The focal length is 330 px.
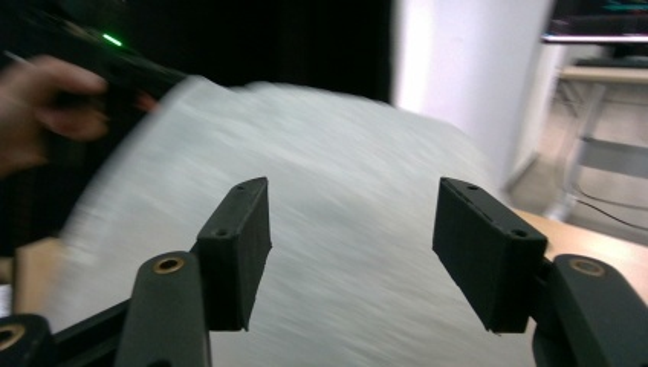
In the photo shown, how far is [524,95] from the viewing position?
1608 millimetres

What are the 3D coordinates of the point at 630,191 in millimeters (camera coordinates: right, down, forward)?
(1796, 52, 1930)

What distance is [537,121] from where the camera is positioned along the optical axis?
202.3 cm

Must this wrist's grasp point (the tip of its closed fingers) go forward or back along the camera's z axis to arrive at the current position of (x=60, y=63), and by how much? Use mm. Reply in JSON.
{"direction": "forward", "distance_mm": 121}

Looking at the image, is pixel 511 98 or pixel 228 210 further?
pixel 511 98

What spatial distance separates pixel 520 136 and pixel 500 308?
2.030 meters

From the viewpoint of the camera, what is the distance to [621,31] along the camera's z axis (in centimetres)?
138.8

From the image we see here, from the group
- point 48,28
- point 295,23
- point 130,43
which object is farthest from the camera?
point 295,23

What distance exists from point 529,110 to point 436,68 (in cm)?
54.6

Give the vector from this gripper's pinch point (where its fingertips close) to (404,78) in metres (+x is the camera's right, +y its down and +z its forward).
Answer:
(0.466, -0.617, 1.832)

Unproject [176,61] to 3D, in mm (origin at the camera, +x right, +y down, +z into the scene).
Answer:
(-551, -454, 1241)

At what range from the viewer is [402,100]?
199.7 cm

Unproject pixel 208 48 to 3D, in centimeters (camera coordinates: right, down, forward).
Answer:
(-45.7, -53.7, 131.9)

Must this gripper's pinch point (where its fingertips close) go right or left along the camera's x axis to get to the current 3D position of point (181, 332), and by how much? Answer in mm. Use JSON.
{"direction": "left", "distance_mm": 31}

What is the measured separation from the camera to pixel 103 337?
2.58 inches

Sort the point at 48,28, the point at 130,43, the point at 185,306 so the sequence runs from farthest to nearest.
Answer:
the point at 130,43, the point at 48,28, the point at 185,306

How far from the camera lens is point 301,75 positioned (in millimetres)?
1704

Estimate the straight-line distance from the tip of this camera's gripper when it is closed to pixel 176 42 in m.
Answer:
1.343

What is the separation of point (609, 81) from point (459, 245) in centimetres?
156.9

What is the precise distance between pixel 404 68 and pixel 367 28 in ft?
1.683

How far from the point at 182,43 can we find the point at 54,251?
99.2 cm

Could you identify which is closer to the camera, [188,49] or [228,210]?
[228,210]

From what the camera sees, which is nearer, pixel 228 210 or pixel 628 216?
pixel 228 210

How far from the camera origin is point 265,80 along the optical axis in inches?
62.01

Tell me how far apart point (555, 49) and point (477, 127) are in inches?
23.96

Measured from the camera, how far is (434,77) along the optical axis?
1.830 metres

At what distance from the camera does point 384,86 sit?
161.7cm
